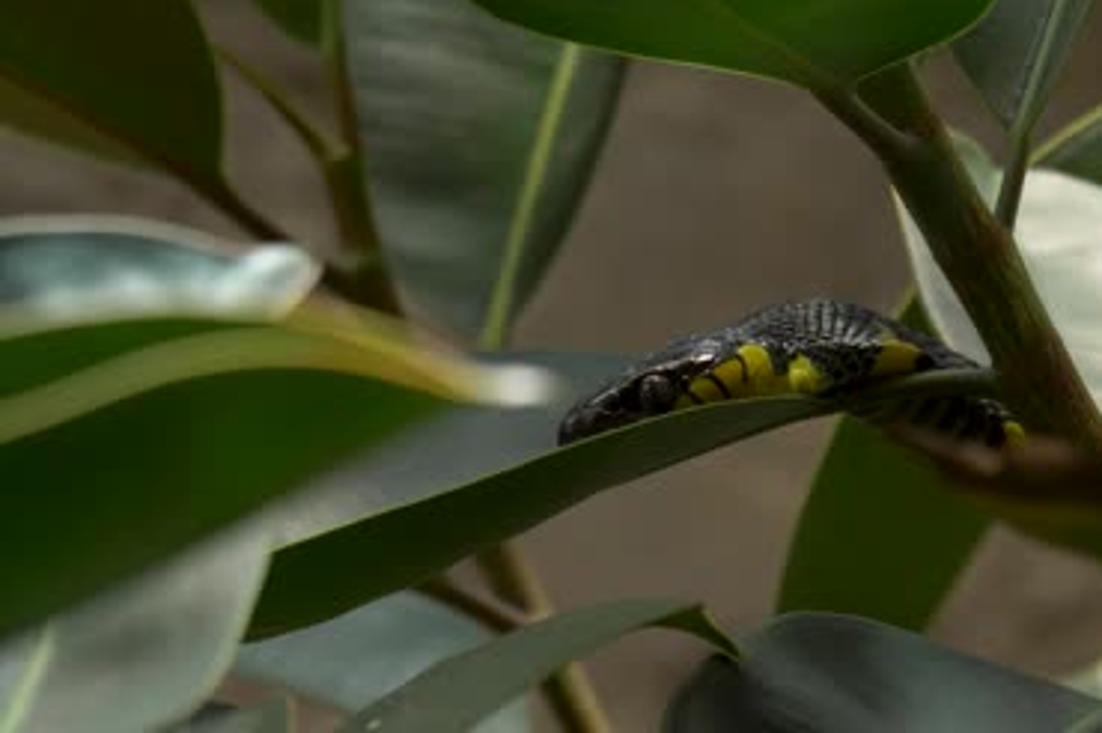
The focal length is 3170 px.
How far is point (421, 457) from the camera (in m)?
0.678
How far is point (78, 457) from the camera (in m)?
0.488
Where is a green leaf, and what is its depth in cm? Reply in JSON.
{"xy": [492, 511], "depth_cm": 59.3}
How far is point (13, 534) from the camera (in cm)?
49.3
